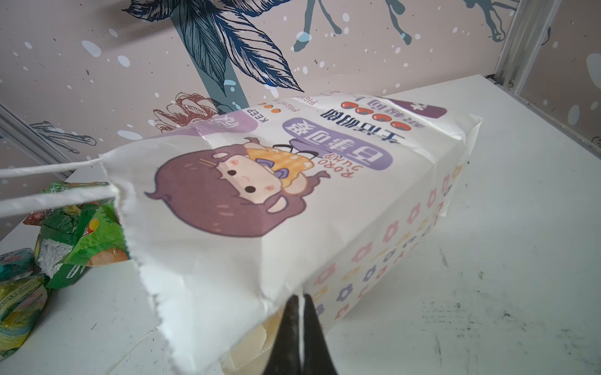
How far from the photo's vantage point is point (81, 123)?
577mm

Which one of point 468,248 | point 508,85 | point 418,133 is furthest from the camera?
point 508,85

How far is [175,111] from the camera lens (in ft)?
1.799

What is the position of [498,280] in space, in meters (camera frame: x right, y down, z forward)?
(0.199, 0.089, 0.210)

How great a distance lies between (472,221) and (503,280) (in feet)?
0.216

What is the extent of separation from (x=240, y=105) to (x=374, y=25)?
13.23 inches

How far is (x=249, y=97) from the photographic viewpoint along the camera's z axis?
1.700ft

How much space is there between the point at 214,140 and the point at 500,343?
11.45 inches

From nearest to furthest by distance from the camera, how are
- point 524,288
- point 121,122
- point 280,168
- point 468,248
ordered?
point 280,168, point 524,288, point 468,248, point 121,122

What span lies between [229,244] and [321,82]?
476mm

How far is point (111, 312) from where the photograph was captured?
0.294 metres

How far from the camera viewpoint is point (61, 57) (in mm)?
470

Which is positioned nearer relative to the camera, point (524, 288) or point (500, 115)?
point (524, 288)

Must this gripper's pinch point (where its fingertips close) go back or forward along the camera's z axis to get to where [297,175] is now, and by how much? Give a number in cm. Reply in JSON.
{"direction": "forward", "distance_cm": 3.9}

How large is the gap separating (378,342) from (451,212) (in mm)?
172

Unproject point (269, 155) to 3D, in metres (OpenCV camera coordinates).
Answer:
(-0.021, -0.021, 0.154)

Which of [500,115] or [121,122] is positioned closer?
[500,115]

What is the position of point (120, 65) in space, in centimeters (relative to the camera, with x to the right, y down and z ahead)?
(-40.8, -25.6, 48.0)

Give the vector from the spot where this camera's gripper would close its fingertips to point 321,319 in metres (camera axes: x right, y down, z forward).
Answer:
(0.012, 0.021, 0.024)

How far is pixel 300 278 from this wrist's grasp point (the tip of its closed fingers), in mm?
17

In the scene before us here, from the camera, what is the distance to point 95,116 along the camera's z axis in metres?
0.564

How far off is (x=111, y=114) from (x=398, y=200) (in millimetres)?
730

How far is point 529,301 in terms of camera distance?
194 millimetres

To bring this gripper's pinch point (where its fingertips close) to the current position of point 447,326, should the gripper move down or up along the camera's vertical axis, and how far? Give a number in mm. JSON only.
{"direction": "down", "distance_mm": 73}

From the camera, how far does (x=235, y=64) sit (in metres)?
0.472

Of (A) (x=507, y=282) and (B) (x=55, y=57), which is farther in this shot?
(B) (x=55, y=57)

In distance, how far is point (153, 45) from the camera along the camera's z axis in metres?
0.453
